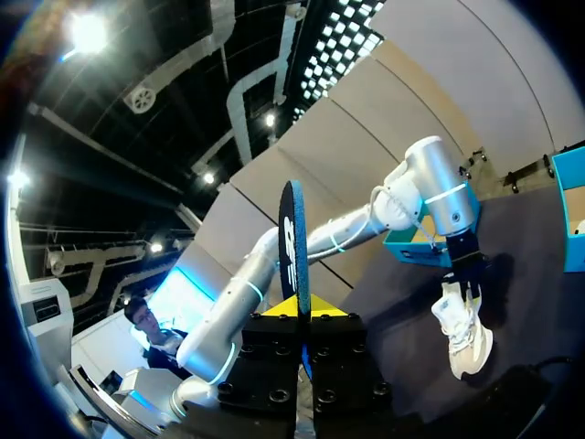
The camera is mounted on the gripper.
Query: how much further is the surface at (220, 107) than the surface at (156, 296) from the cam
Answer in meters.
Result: 2.67 metres
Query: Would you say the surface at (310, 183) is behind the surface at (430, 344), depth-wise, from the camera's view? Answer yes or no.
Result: Yes
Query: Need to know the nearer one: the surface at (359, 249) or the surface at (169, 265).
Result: The surface at (359, 249)
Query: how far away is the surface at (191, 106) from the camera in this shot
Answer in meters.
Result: 3.34 metres
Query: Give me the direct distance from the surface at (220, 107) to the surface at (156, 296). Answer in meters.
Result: 4.81 metres
